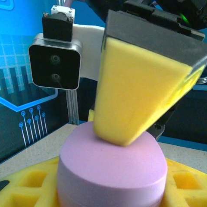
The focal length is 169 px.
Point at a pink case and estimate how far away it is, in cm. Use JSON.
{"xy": [112, 166], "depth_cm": 5.3}
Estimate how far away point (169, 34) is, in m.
0.074
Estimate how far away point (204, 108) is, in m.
0.602
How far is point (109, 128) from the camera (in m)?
0.065
